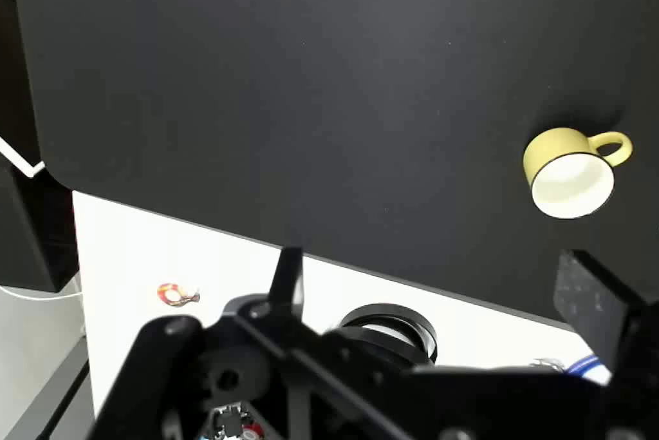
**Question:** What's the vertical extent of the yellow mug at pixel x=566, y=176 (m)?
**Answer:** 0.089

